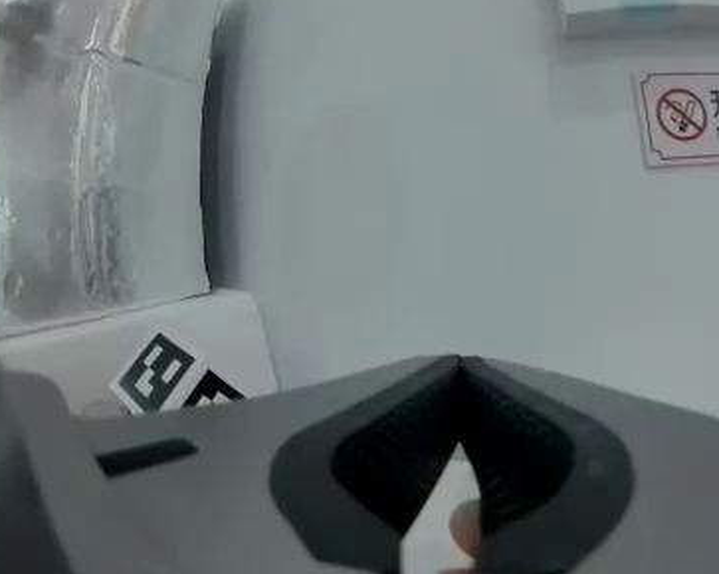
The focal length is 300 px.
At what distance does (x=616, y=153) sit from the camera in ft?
0.718

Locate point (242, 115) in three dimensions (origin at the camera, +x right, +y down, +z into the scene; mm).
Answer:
(-238, -303, 516)

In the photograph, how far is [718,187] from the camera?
6.27 inches

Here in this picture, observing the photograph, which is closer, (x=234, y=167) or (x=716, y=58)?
(x=716, y=58)

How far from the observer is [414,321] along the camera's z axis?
1.303ft

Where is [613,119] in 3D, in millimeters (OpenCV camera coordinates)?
(270, -174, 211)

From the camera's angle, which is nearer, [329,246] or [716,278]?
[716,278]

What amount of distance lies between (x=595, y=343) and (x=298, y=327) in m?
0.428

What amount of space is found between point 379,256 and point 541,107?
11.06 inches

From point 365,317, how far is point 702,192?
1.497ft

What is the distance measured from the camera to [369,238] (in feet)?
1.340

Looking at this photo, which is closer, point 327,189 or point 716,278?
point 716,278

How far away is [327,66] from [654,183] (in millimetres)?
488

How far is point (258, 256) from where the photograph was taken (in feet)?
1.757

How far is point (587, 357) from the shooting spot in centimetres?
28.9

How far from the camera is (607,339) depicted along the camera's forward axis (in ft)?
0.892

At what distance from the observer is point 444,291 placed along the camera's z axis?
366mm

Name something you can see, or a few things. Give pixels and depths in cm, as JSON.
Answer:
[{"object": "wall", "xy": [409, 99], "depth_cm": 33.8}]
